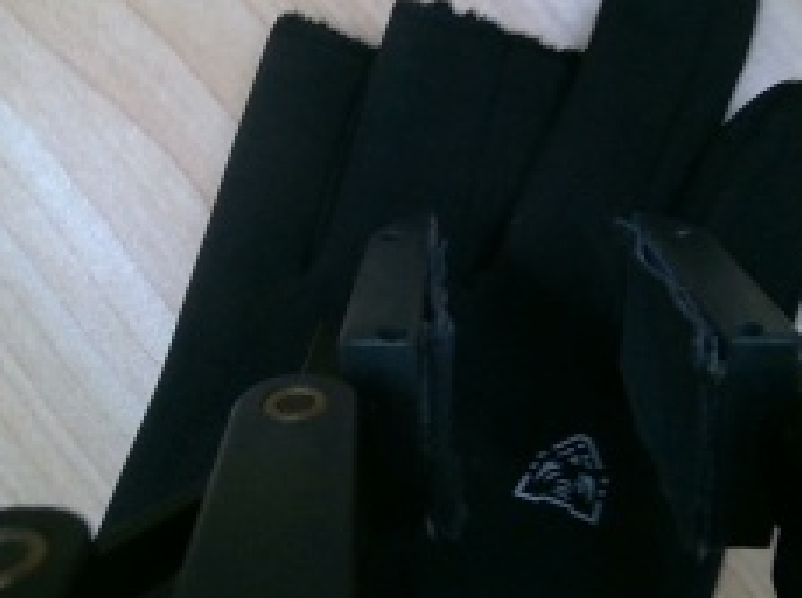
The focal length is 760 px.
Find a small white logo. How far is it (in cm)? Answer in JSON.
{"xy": [565, 480], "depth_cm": 11.8}
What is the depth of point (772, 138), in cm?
12.4
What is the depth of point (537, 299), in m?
0.121
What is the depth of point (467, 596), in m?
0.118
